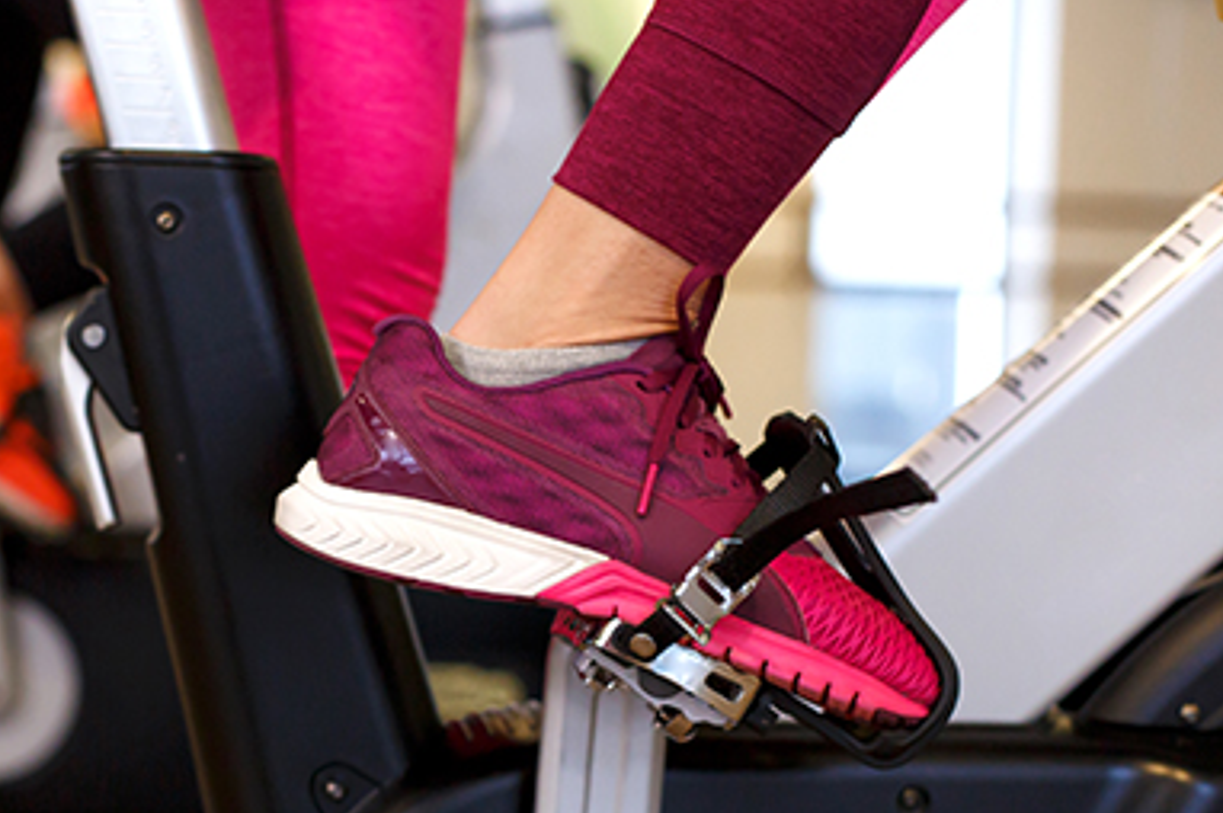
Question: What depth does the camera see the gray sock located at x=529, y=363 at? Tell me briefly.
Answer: 818 millimetres from the camera.

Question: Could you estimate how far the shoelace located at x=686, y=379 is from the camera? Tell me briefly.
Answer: Around 821 millimetres.

